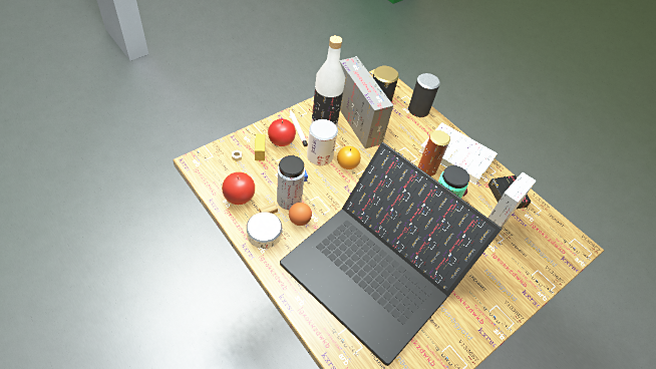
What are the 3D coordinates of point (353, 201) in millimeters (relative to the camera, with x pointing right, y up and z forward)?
(64, -41, 1182)

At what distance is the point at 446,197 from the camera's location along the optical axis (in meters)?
1.06

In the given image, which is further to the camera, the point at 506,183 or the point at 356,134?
the point at 356,134

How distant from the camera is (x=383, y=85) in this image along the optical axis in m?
1.38

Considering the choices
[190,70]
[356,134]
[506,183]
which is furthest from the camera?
[190,70]

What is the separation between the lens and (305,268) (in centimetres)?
109.1

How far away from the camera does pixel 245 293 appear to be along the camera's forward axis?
5.611 feet

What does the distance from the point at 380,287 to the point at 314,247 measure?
0.18 metres

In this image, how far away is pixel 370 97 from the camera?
125.9cm

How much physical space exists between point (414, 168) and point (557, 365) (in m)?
1.06

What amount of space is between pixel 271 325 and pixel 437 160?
829 millimetres

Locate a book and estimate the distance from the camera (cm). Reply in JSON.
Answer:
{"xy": [465, 153], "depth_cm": 134.5}

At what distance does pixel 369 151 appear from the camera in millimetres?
1346

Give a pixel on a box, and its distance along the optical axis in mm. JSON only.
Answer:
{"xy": [512, 200], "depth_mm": 1079}

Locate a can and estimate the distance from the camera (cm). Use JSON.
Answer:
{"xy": [434, 151], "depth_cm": 123.1}

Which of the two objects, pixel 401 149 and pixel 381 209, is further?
pixel 401 149

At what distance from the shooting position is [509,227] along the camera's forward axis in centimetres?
123.7

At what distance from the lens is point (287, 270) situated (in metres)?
1.08

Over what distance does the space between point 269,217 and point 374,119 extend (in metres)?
0.38

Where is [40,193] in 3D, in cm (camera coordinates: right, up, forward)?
(-114.2, -3.4, 187.4)

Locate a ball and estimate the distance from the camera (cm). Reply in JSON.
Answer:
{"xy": [300, 214], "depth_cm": 113.2}
